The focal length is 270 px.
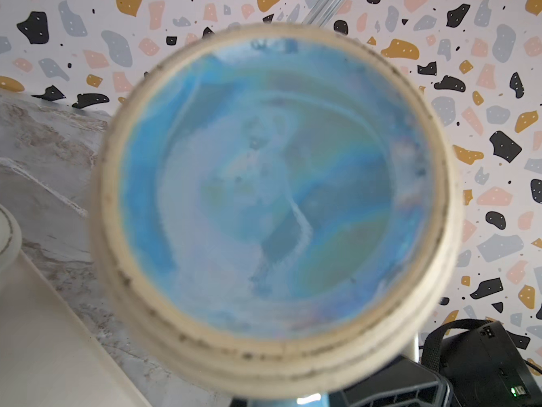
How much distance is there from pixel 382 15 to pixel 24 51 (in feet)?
2.015

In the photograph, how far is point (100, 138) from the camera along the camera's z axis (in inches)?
18.29

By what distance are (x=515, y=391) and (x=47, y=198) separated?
483mm

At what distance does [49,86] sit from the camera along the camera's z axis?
45.9 cm

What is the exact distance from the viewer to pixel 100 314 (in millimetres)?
300

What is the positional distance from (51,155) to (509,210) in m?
0.740

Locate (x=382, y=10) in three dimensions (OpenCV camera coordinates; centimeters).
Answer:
(23.5, -37.5, 58.0)

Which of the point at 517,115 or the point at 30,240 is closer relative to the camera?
the point at 30,240

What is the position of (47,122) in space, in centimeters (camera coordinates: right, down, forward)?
(-30.7, -10.2, 41.4)

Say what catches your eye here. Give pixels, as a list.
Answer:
- mug (271, 200)

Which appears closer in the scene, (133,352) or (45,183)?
(133,352)

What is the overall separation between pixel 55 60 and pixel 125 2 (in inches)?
5.01

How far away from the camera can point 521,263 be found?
46.1 cm

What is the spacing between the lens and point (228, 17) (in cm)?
53.0

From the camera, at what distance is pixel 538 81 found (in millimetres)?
460

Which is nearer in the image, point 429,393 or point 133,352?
point 429,393

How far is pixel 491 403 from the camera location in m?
0.170

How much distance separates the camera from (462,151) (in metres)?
0.512
